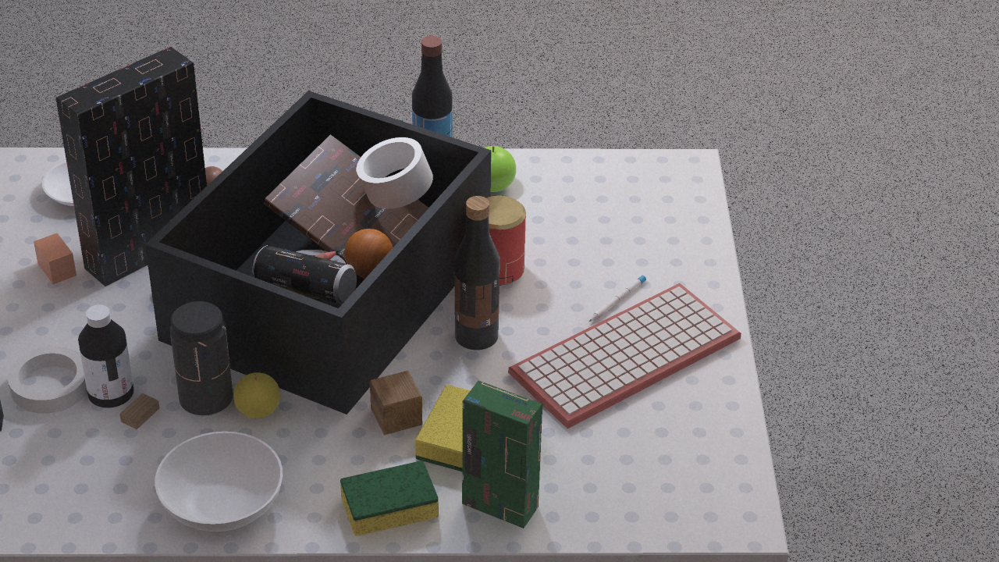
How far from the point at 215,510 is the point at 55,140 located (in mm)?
1978

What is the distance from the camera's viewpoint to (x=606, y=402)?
2.472 metres

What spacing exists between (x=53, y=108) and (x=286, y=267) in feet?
6.302

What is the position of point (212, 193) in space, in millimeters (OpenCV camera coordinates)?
(-388, -119, 2549)

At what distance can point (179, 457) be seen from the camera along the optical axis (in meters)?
2.355

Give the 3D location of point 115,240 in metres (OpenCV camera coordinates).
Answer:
(-0.534, -0.057, 2.620)

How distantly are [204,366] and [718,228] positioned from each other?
0.814 metres

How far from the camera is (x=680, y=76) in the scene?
4336 mm

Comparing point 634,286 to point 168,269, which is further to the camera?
point 634,286

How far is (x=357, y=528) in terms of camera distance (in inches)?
90.36

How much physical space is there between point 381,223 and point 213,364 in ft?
1.158

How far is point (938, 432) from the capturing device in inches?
136.66

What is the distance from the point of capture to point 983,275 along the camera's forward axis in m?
3.812

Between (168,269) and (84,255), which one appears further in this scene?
(84,255)

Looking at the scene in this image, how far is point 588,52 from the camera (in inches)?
173.47

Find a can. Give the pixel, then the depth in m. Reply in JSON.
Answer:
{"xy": [305, 274], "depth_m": 2.447}

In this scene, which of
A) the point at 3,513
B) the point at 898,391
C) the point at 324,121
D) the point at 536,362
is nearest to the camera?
the point at 3,513

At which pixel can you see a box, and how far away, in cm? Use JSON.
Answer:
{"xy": [131, 158], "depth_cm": 256.3}

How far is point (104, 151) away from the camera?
2522 millimetres
